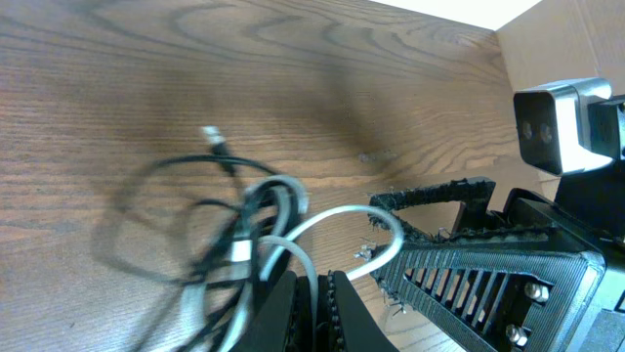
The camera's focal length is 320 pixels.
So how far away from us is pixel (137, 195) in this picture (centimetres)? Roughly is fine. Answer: 35
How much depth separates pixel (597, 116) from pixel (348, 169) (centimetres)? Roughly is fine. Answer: 36
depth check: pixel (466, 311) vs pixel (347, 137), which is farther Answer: pixel (347, 137)
